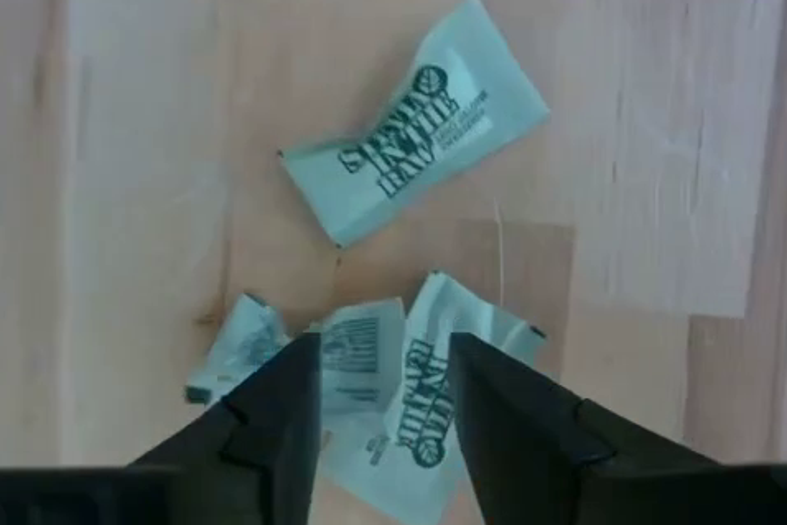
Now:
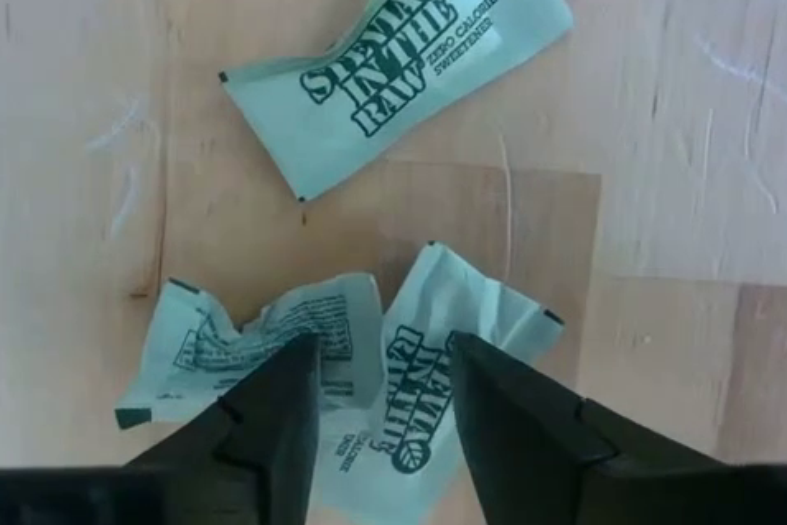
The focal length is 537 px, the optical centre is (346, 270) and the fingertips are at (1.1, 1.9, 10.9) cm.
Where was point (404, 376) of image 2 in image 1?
[419, 381]
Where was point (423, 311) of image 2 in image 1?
[432, 327]
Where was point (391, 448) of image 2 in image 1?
[411, 443]
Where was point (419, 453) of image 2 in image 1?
[435, 449]
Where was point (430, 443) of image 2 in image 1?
[444, 441]
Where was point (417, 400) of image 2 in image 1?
[432, 403]
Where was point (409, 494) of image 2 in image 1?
[429, 486]
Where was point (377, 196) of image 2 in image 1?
[397, 244]
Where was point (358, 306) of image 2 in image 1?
[382, 328]
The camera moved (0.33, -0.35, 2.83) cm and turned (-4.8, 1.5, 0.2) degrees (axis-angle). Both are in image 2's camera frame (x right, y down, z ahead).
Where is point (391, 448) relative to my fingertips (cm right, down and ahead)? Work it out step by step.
Match in image 1: (411, 443)
Lens distortion: small
Without the rotation = (411, 443) rotated by (4.8, -1.5, -0.2) degrees = (396, 394)
Shift in y = 394 − 448 = -54 px
Pixels from centre = 394 − 270 = 124 px
Depth = (focal length × move down − pixels from centre × move ahead) / shift = (537 × (-0.35) − 124 × 2.83) / (-54) = (-187.95 − 350.92) / (-54) = -538.87 / (-54) = 10.0 cm
Right of the camera = (x − centre x) × depth / focal length = (391 − 346) × 10.0 / 537 = 0.8 cm
Down from the camera = (y − centre y) × depth / focal length = (448 − 270) × 10.0 / 537 = 3.3 cm
Offset = (right, down, depth) − fingertips = (0.8, 3.3, 10.0) − (1.1, 1.9, 10.9) = (-0.3, 1.4, -0.9) cm
Between the fingers? maybe
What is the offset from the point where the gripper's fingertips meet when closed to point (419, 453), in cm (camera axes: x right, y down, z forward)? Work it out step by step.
Match in image 1: (435, 449)
Lens distortion: small
Without the rotation = (435, 449) rotated by (4.8, -1.5, -0.2) degrees = (419, 399)
Shift in y = 399 − 453 = -54 px
Pixels from centre = 399 − 270 = 129 px
Depth = (focal length × move down − pixels from centre × move ahead) / shift = (537 × (-0.35) − 129 × 2.83) / (-54) = (-187.95 − 365.07) / (-54) = -553.02 / (-54) = 10.2 cm
Right of the camera = (x − centre x) × depth / focal length = (419 − 346) × 10.2 / 537 = 1.4 cm
Down from the camera = (y − centre y) × depth / focal length = (453 − 270) × 10.2 / 537 = 3.5 cm
Offset = (right, down, depth) − fingertips = (1.4, 3.5, 10.2) − (1.1, 1.9, 10.9) = (0.3, 1.6, -0.7) cm
Between the fingers? maybe
